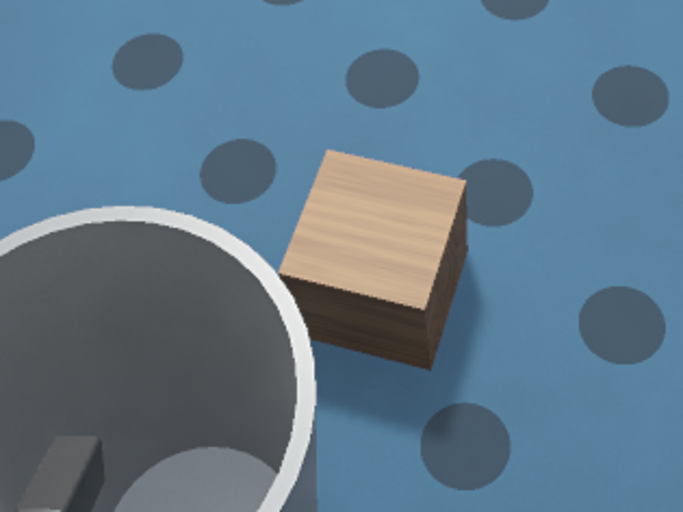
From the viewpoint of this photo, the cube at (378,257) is 263 mm away.
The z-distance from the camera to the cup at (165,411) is 263 mm.
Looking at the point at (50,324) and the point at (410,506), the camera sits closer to the point at (50,324).
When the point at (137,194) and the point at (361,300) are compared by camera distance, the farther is the point at (137,194).
